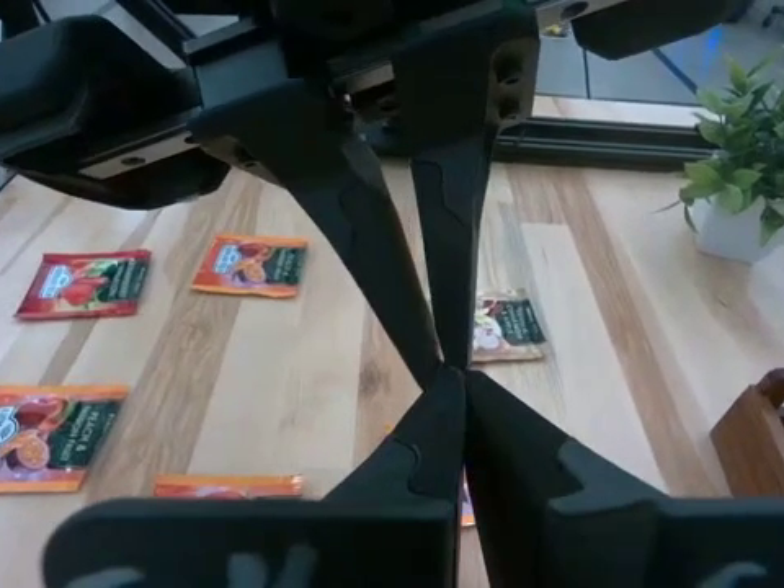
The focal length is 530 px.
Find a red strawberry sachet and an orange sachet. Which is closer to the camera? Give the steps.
Red strawberry sachet: at (87, 285), depth ≈ 37.5 cm
Orange sachet: at (40, 427), depth ≈ 28.9 cm
Comparison: 28.9 < 37.5
Closer: orange sachet
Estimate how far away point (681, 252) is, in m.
0.46
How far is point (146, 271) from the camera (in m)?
0.39
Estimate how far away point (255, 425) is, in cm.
30.5
